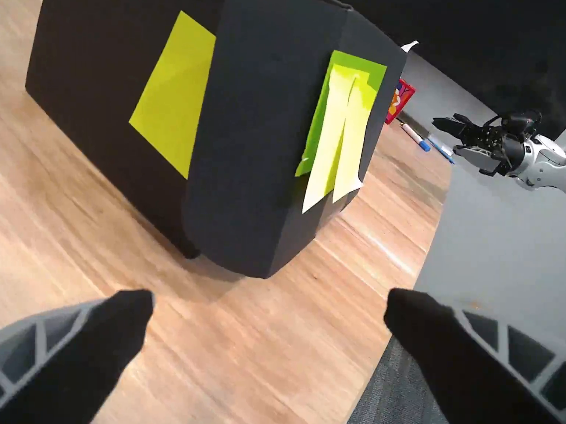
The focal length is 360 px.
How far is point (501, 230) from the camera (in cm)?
139.5
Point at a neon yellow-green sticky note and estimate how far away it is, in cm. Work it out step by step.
Location: (167, 112)
Edge pixels: (158, 151), (186, 13)
Apparent size = √((186 − 158)² + (151 − 13)²) = 141 px
True size ≈ 7.9 cm
Depth = focal length × true size ÷ apparent size = 360 × 7.9 ÷ 141 = 20.2 cm
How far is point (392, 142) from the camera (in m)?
0.863
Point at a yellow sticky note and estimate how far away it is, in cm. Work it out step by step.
Location: (327, 143)
Edge pixels: (315, 204), (345, 67)
Apparent size = √((345 − 315)² + (204 − 67)²) = 140 px
True size ≈ 7.7 cm
Depth = focal length × true size ÷ apparent size = 360 × 7.7 ÷ 140 = 19.8 cm
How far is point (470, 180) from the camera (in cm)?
139.0
